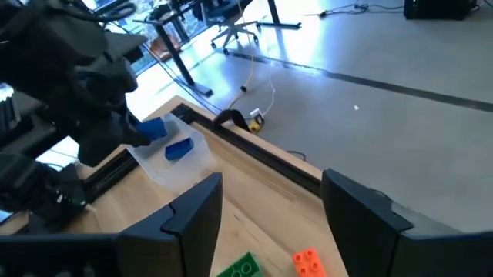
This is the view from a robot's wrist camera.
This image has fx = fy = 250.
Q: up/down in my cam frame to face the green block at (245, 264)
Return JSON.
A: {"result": "down"}
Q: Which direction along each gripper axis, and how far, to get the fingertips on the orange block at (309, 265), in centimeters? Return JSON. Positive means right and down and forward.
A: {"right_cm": 6.2, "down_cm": 20.2, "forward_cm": 13.9}
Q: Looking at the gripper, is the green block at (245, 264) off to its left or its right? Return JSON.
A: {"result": "left"}
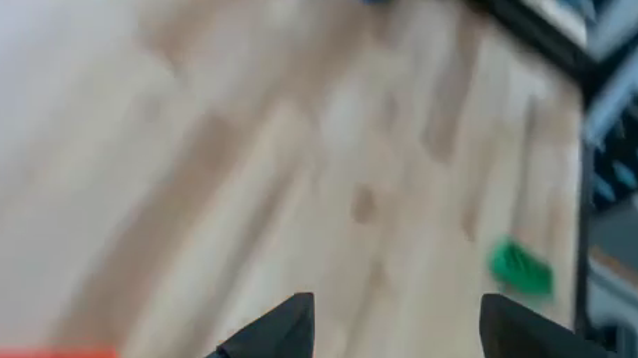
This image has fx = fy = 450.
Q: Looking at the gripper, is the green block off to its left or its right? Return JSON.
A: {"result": "right"}
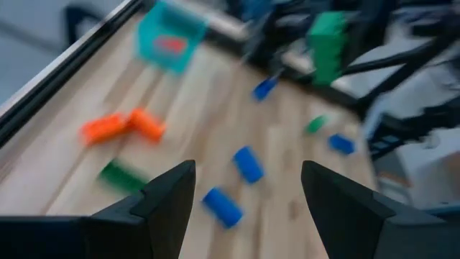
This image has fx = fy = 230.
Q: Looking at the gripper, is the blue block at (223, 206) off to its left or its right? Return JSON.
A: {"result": "left"}
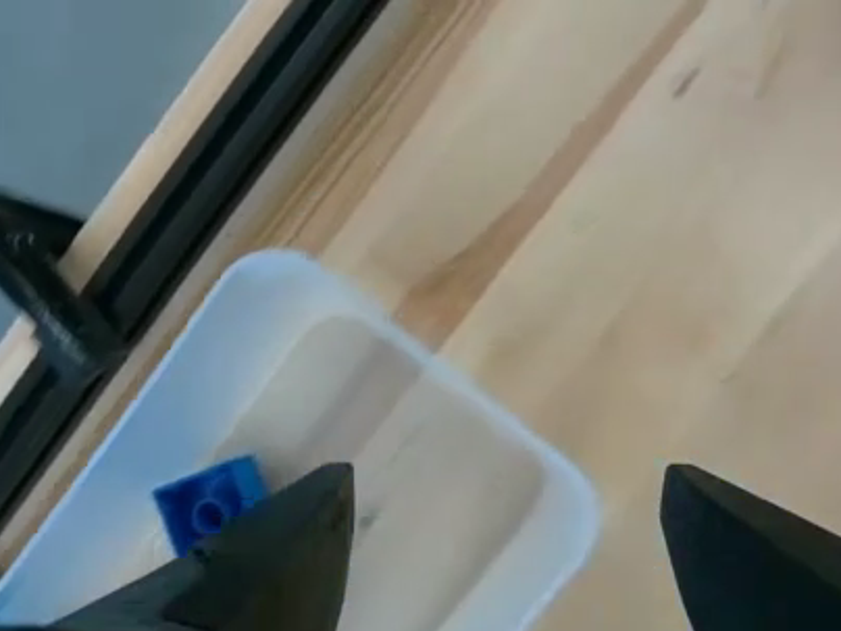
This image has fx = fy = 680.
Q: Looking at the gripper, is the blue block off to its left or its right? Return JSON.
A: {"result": "left"}
